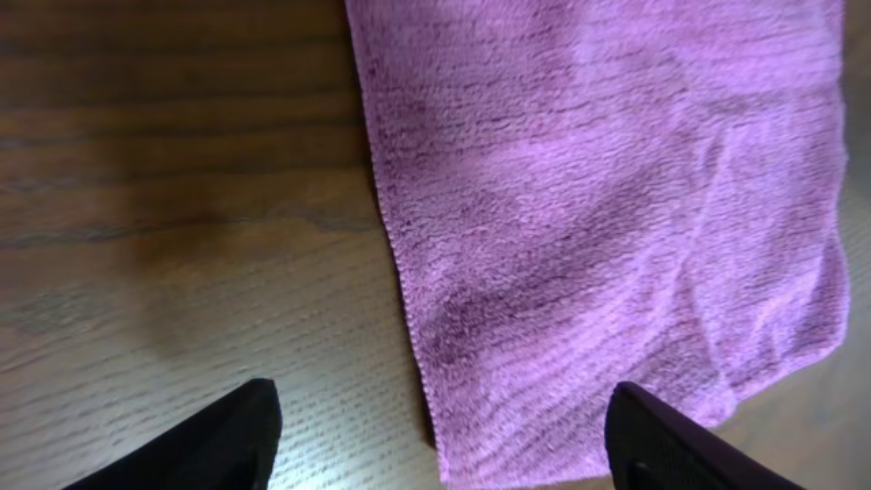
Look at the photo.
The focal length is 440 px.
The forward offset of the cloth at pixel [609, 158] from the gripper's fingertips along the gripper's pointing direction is 115 millimetres.
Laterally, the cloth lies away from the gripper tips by 74 millimetres right.
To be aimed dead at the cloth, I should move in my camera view up.
